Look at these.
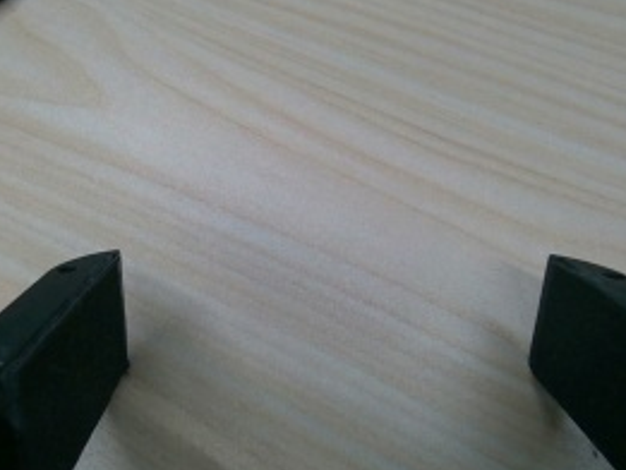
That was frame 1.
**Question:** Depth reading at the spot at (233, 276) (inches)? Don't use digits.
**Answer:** four inches

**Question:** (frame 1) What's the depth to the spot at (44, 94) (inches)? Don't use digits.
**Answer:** five inches

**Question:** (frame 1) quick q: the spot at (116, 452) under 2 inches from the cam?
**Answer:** no

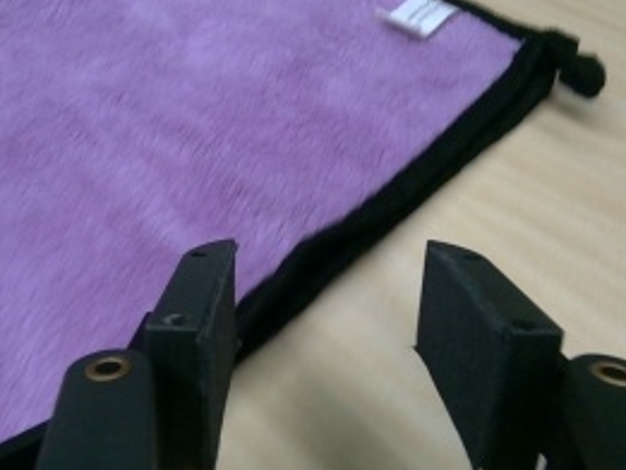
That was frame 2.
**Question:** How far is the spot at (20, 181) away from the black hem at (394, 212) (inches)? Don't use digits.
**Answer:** five inches

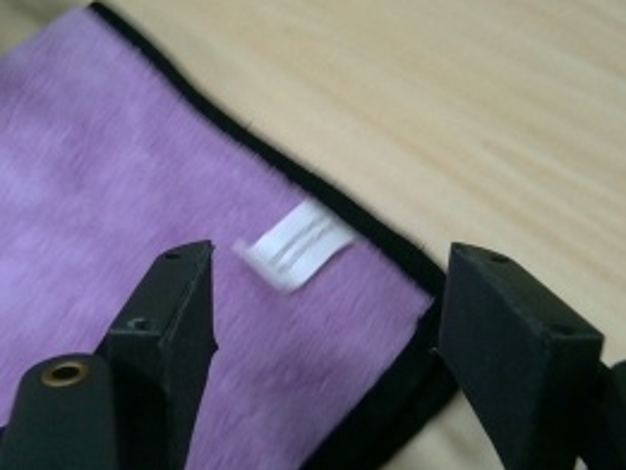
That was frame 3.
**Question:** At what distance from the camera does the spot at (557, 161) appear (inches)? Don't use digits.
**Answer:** seven inches

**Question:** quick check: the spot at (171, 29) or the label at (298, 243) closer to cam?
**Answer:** the label at (298, 243)

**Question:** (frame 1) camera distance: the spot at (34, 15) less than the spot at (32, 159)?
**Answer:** no

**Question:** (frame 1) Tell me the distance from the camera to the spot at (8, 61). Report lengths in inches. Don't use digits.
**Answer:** five inches

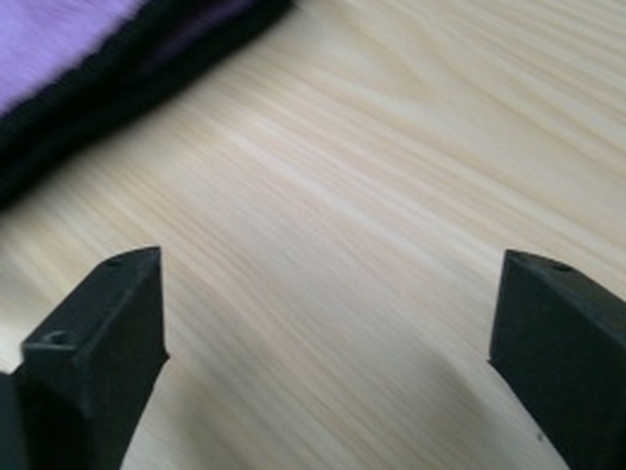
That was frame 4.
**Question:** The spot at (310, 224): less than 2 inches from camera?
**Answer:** no

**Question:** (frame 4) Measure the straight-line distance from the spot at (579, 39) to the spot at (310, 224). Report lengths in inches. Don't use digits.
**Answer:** four inches

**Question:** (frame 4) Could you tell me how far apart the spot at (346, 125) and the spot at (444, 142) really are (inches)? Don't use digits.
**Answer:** one inch

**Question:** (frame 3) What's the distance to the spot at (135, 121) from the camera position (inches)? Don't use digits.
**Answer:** seven inches

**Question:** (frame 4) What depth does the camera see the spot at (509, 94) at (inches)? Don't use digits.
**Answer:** six inches

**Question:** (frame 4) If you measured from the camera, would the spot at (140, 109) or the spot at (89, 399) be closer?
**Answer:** the spot at (89, 399)

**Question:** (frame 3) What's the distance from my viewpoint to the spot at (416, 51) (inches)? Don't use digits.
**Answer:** eight inches

